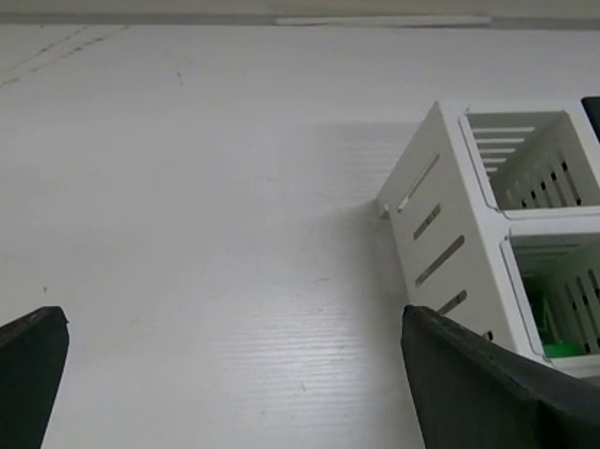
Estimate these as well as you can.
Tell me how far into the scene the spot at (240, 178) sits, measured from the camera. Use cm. about 48.0 centimetres
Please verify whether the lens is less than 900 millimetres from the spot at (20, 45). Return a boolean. true
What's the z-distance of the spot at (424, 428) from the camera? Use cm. about 13.2 centimetres
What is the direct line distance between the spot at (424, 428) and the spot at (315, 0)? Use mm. about 536 millimetres
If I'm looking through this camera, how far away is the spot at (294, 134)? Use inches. about 20.2 inches
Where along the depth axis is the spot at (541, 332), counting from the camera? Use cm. about 39.8 centimetres
